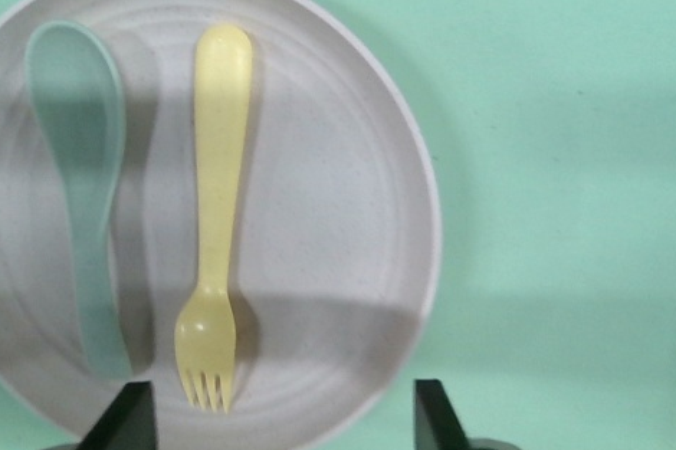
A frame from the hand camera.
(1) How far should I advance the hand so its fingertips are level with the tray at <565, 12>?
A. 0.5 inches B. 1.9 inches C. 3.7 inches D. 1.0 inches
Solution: B
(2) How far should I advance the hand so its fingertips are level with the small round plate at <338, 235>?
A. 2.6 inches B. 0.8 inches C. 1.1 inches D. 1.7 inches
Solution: A
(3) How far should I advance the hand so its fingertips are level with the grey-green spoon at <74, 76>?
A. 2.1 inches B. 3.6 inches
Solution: A
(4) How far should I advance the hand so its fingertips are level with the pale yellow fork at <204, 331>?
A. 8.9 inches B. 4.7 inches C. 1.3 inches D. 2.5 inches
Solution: D
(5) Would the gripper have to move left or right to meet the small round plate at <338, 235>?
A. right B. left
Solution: A
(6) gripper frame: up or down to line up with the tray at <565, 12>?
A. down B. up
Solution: B
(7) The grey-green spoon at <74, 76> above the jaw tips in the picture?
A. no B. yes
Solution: B
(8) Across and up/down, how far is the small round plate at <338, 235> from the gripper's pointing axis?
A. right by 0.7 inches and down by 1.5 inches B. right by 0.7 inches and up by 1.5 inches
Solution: B
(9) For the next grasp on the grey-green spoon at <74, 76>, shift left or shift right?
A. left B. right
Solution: A
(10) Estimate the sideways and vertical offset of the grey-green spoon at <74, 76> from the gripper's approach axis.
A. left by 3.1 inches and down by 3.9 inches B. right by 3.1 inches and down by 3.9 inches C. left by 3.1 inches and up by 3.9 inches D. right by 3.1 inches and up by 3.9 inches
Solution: C
